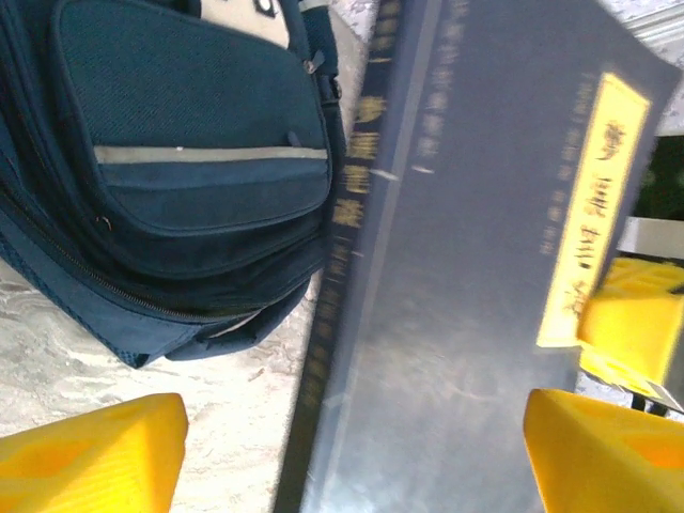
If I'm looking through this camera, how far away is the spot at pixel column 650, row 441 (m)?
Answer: 0.069 m
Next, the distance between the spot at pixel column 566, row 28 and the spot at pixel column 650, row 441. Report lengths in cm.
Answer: 10.7 cm
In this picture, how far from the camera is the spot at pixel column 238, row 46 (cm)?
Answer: 34.9 cm
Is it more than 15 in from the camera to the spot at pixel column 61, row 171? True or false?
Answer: False
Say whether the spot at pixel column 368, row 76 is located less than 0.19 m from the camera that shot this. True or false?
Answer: True
